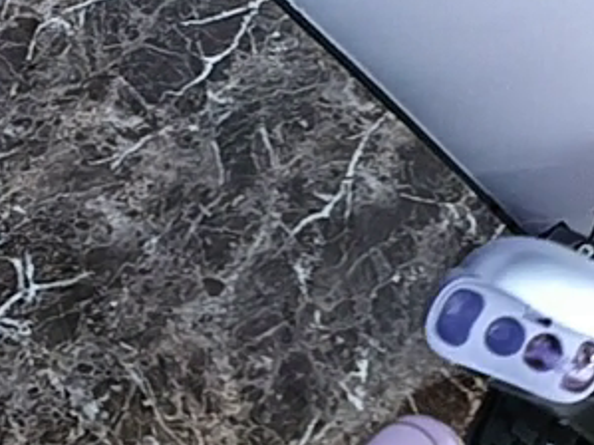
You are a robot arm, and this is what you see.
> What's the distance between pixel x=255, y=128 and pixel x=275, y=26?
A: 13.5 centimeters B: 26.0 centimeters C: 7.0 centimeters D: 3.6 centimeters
A: 13.5 centimeters
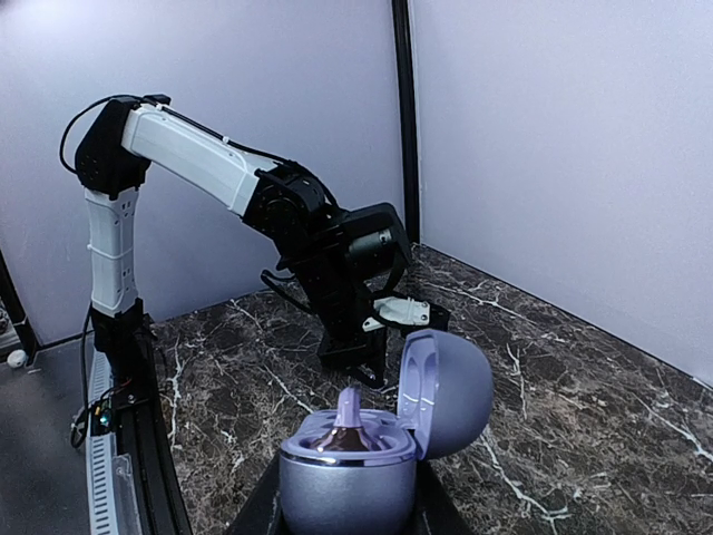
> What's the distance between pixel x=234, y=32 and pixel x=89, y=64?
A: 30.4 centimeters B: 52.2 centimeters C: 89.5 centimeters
A: 30.4 centimeters
